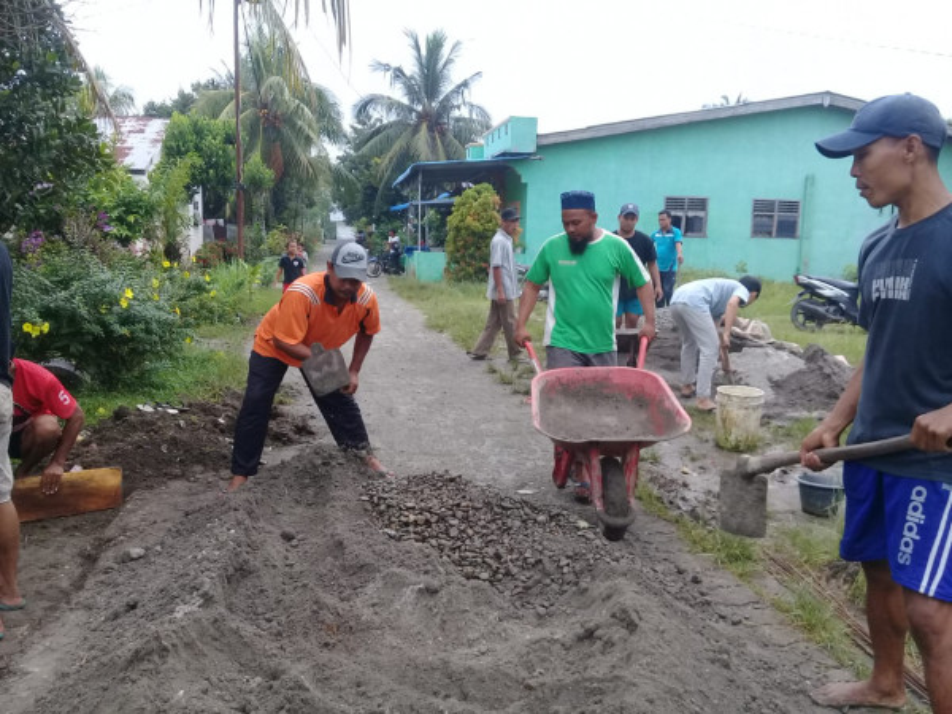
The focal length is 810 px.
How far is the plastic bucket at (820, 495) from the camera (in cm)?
498.2
